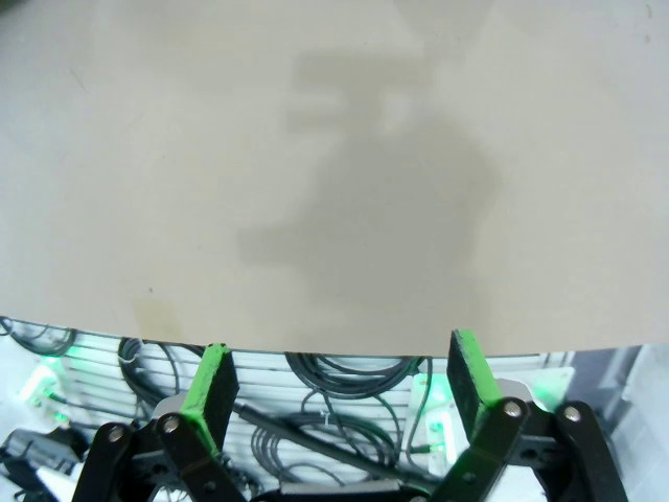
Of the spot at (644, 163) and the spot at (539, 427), the spot at (644, 163) is lower.
